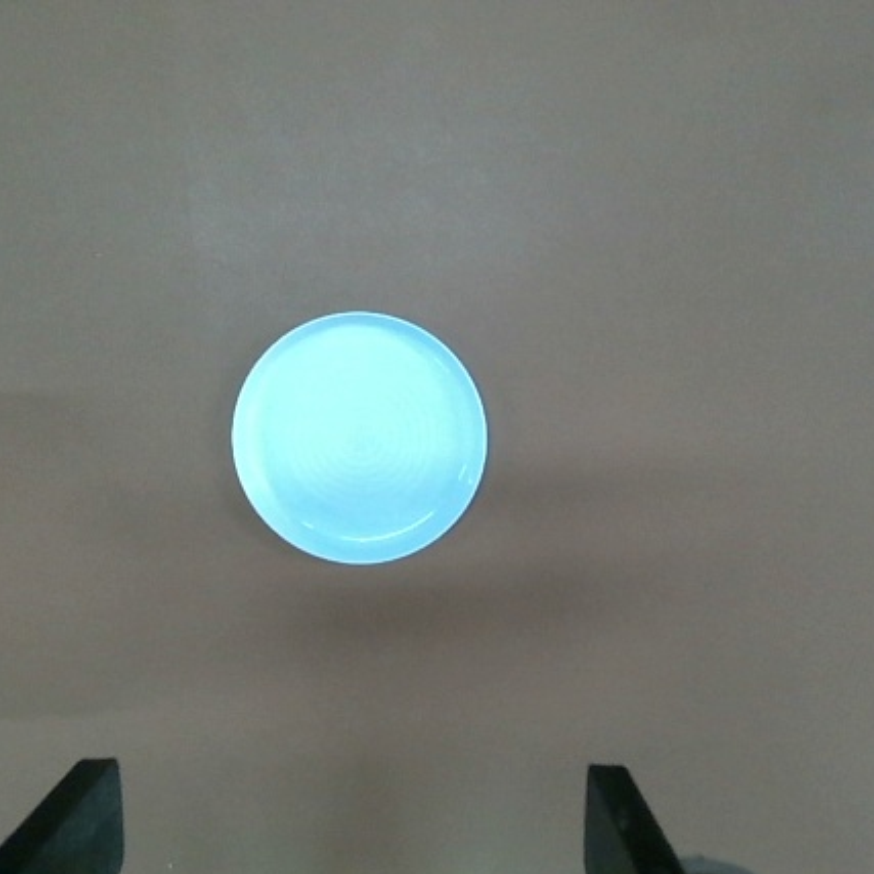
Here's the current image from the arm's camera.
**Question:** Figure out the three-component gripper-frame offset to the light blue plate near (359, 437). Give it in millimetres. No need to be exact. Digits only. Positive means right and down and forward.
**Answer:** (-26, -53, 432)

